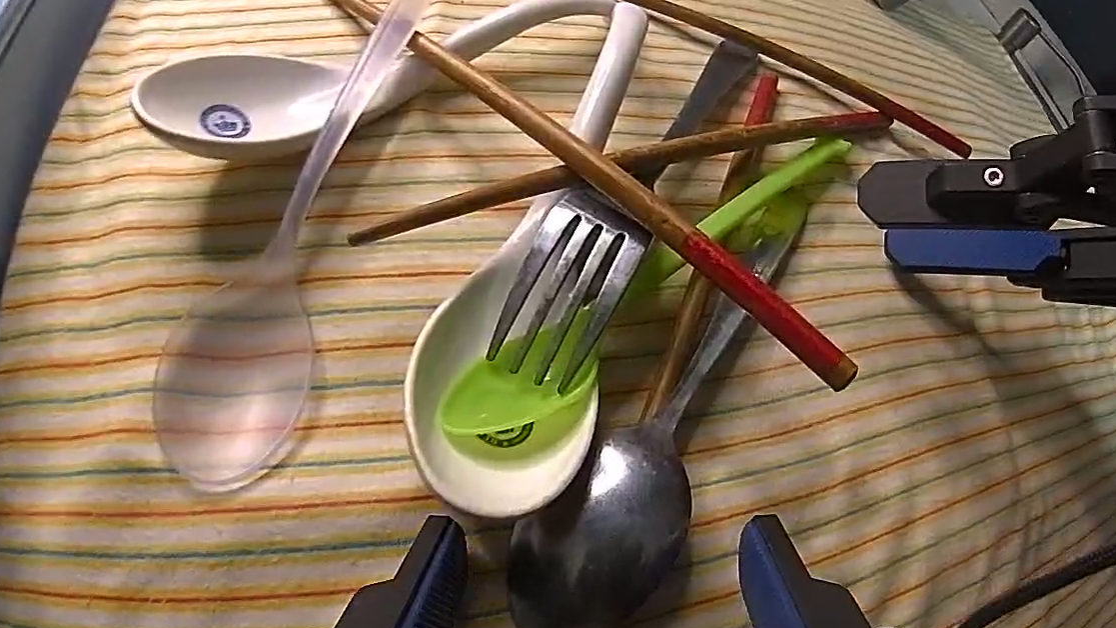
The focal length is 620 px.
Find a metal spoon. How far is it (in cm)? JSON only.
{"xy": [602, 550], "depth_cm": 11.5}
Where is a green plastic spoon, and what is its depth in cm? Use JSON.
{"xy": [518, 400], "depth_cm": 13.0}
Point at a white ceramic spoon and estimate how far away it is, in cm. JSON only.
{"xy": [508, 475], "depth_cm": 11.8}
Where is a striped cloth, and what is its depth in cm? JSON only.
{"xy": [817, 425], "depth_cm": 16.4}
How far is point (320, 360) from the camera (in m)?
0.13
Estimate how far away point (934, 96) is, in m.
0.27
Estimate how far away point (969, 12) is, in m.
0.46
